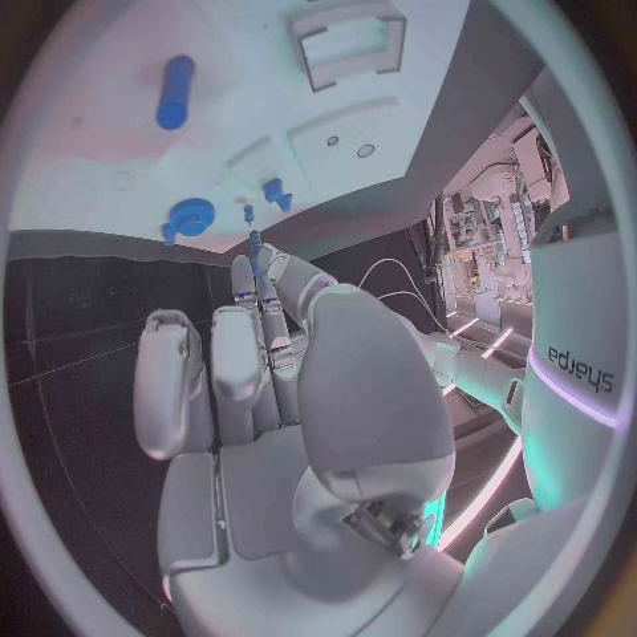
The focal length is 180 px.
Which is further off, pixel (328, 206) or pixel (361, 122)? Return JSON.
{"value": "pixel (328, 206)"}

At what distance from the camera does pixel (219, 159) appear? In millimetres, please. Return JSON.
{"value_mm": 139}

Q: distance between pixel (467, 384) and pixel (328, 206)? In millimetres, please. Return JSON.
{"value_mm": 490}

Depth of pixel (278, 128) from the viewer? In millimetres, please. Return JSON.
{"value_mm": 127}

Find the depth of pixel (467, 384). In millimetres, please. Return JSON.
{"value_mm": 351}

